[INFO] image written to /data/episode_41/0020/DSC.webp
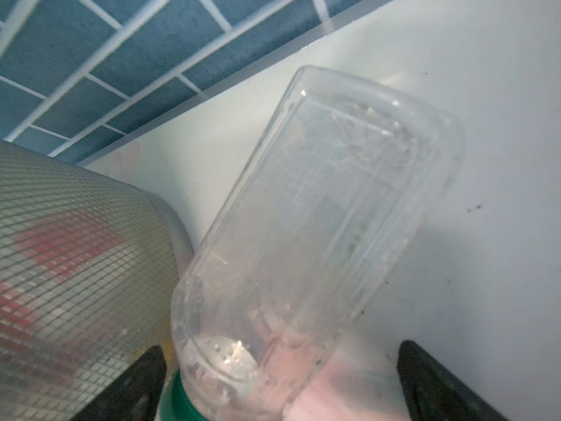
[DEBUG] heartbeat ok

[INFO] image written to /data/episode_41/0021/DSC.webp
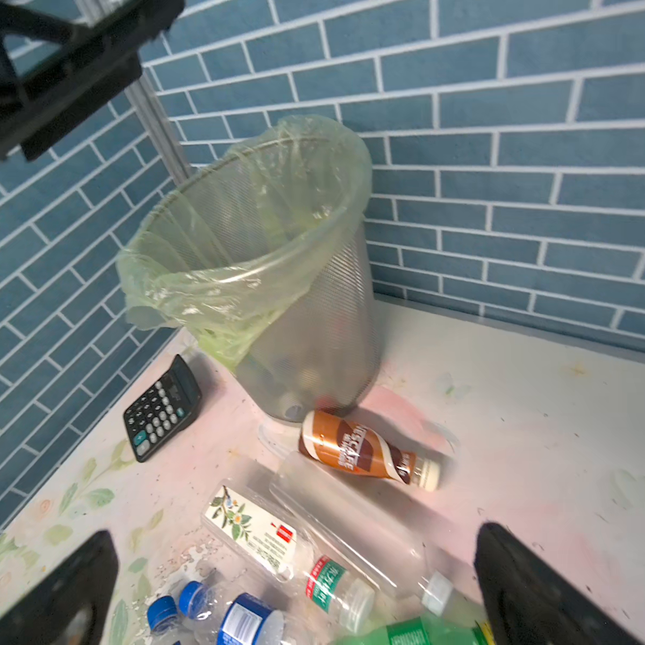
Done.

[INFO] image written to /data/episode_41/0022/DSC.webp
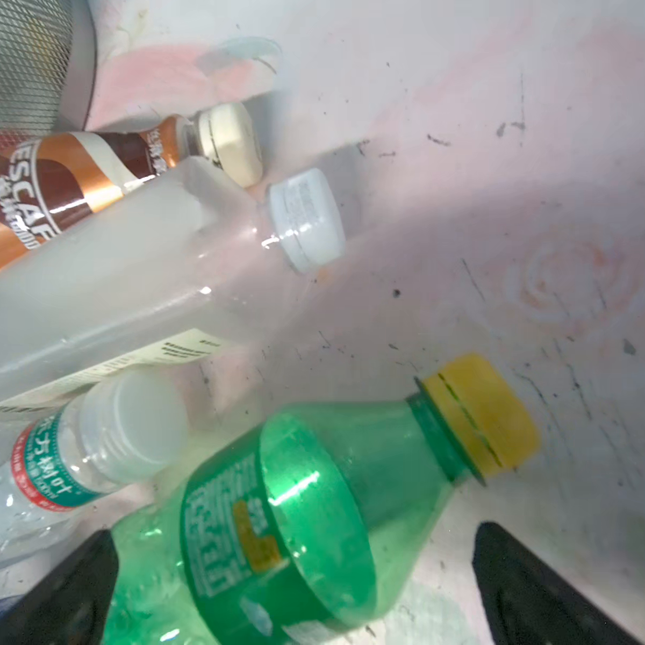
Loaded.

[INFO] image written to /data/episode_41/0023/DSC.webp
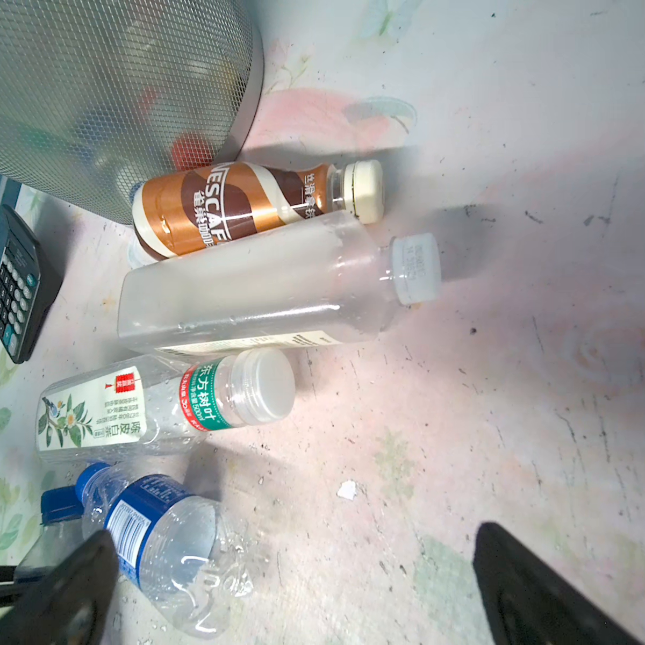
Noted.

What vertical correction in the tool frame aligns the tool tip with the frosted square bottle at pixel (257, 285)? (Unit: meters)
up 0.023
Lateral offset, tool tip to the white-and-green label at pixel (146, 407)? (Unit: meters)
left 0.085
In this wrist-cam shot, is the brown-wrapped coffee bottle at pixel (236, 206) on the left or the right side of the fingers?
left
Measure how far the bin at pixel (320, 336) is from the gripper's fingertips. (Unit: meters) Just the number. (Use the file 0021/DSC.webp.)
0.308
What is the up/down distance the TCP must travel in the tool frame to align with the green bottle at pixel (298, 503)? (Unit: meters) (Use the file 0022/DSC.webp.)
up 0.012
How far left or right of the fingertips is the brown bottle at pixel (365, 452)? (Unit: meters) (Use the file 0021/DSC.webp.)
right 0.089
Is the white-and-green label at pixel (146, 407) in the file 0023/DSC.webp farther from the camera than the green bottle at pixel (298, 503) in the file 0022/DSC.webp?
Yes.
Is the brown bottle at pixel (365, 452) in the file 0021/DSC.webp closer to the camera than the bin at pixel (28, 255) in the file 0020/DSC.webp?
No.
